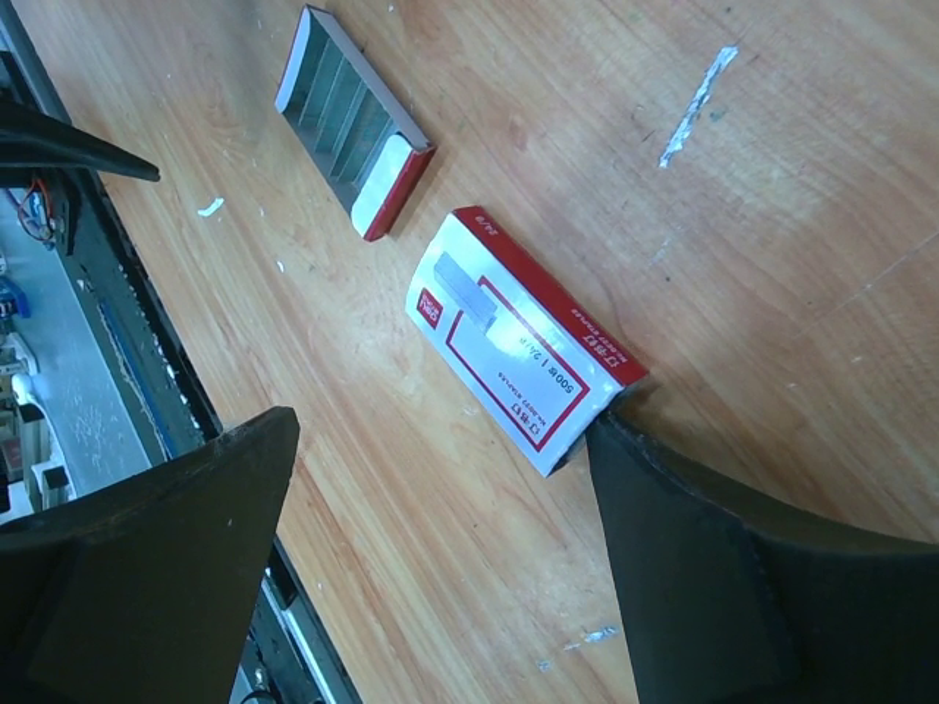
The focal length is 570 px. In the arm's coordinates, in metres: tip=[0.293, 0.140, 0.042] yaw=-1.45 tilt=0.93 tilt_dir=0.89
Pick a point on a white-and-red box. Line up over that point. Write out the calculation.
White-and-red box: at (521, 345)
Going straight down, the gripper lands at: (487, 405)
Offset right in the picture ≈ 0.012 m
Offset up in the picture ≈ 0.020 m
Picture right, in the arm's axes = (cos(yaw), sin(yaw)) = (cos(-1.45), sin(-1.45)) = (0.121, -0.993)
Picture up, in the arm's axes = (-sin(yaw), cos(yaw)) = (0.993, 0.121)
Move = offset right × picture right + offset up × picture up = 0.012 × (0.121, -0.993) + 0.020 × (0.993, 0.121) = (0.021, -0.009) m
Target = tip + move = (0.293, 0.140) + (0.021, -0.009) = (0.314, 0.131) m
Distance to move = √(0.021² + (-0.009)²) = 0.023 m
Lined up already (within 0.02 m)? 0.023 ≥ 0.02, so no
